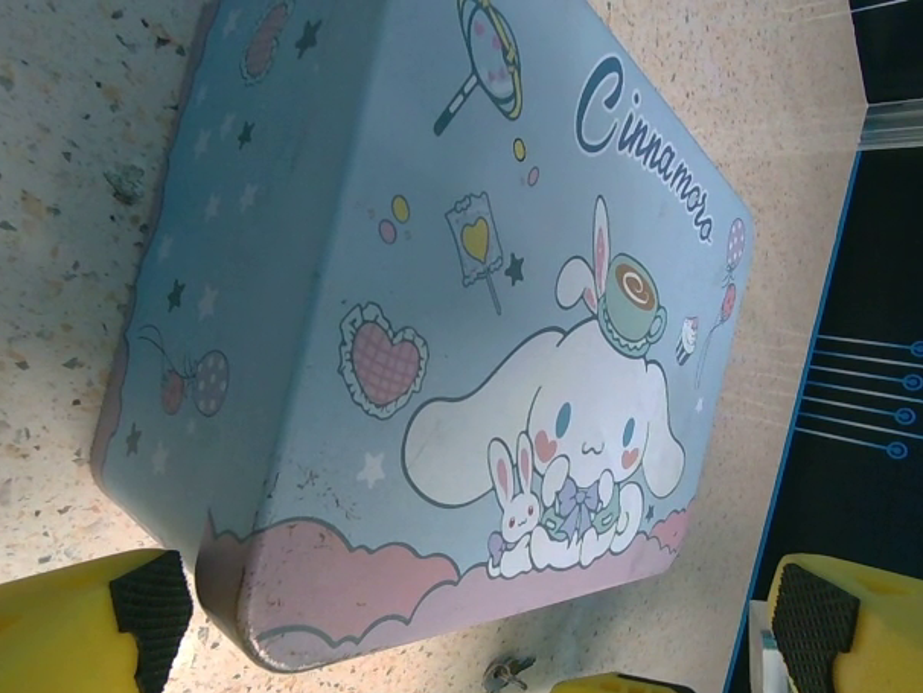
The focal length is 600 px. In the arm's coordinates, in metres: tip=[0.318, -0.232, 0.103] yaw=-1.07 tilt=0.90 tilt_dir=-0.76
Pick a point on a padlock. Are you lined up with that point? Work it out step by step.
Padlock: at (504, 680)
Spot straight below the gripper: (399, 545)
Error right in the picture ≈ 0.128 m
Error up in the picture ≈ -0.156 m
Picture right, in the arm's axes = (cos(yaw), sin(yaw)) = (cos(-1.07), sin(-1.07)) = (0.480, -0.877)
Picture up, in the arm's axes = (-sin(yaw), cos(yaw)) = (0.877, 0.480)
Move = error right × picture right + error up × picture up = 0.128 × (0.480, -0.877) + (-0.156) × (0.877, 0.480) = (-0.075, -0.187) m
Goal = tip + move = (0.318, -0.232) + (-0.075, -0.187) = (0.243, -0.419) m
Distance to move = √((-0.075)² + (-0.187)²) = 0.201 m
Lined up (within 0.02 m)? 0.201 ≥ 0.02, so no
